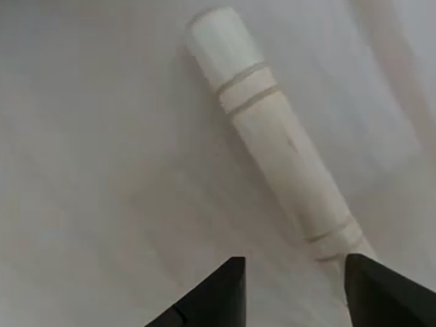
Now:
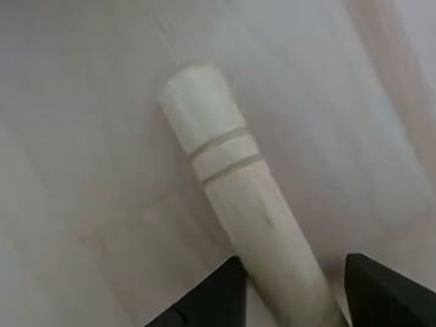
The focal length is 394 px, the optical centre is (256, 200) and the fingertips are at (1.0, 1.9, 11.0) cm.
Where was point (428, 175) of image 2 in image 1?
[414, 127]
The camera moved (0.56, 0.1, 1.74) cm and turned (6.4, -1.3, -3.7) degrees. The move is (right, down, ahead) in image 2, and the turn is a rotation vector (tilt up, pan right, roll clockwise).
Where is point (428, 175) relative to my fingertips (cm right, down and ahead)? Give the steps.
Same point in image 1: (414, 127)
Lens distortion: small
Corrected for the turn = (414, 127) rotated by (-6.4, 1.3, 3.7) degrees = (425, 182)
Disparity in y = 182 - 175 = 7 px, too small to triangulate
Estimated depth ≈ 11.5 cm
Right of the camera = (x - centre x) × depth / focal length = (428 - 256) × 11.5 / 394 = 5.0 cm
Down from the camera = (y - centre y) × depth / focal length = (175 - 200) × 11.5 / 394 = -0.7 cm
Offset = (right, down, depth) - fingertips = (5.0, -0.7, 11.5) - (1.0, 1.9, 11.0) = (4.0, -2.6, 0.5) cm
Is that point where the fingertips would close? no
